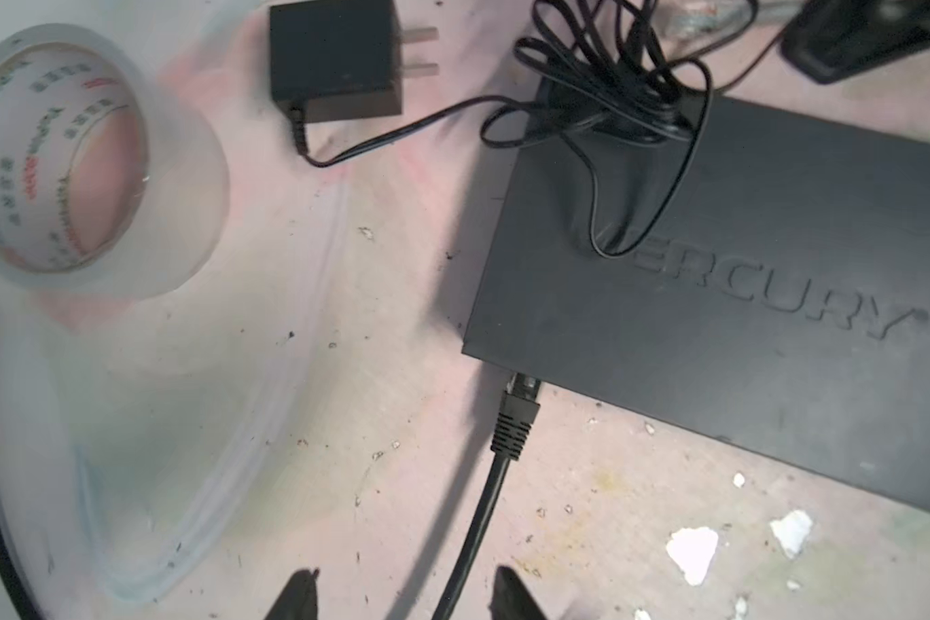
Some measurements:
Would someone who claims the tape roll at pixel [83, 162] lies right of the image centre be mistaken? Answer: yes
If the arm jogs its gripper a bit to the left in the camera image, does that move it toward or away from the switch at pixel [754, 303]? Answer: away from
Which direction in the camera image, left or right, would you advise sending the gripper so it ends up nearer the tape roll at pixel [83, 162]? Answer: left
With left and right reversed by mistake, which of the switch at pixel [754, 303] or the black power adapter at pixel [333, 53] would be picked as 'the one on the right'? Answer: the black power adapter
If the screen darkens row by row starting at the bottom, which of the black power adapter at pixel [333, 53] or the switch at pixel [754, 303] goes dark first? Answer: the switch
